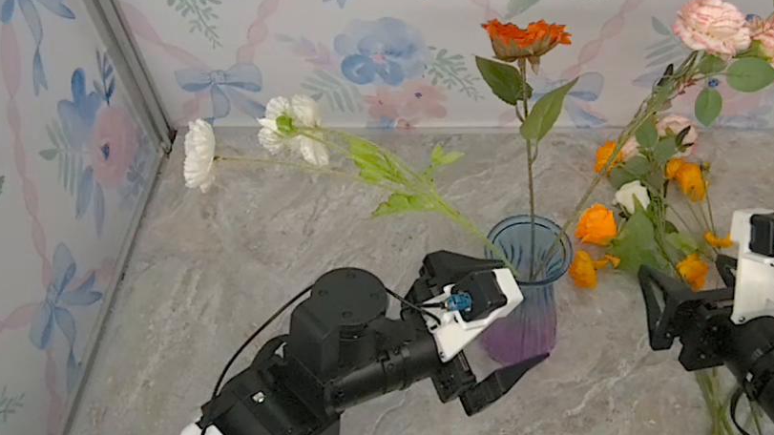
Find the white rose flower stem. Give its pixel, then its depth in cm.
(624, 194), 110.6 cm
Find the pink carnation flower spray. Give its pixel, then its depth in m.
(717, 41), 0.703 m
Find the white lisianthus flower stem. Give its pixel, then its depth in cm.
(295, 138), 70.3 cm
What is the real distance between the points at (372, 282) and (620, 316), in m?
0.56
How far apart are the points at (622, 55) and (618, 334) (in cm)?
44.3
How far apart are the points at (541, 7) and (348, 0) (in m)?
0.29
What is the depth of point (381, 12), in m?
1.08
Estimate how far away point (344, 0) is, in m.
1.07
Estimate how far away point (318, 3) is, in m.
1.08
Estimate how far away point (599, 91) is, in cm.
121.9
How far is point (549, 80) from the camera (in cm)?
119.6
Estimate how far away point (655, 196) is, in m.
1.11
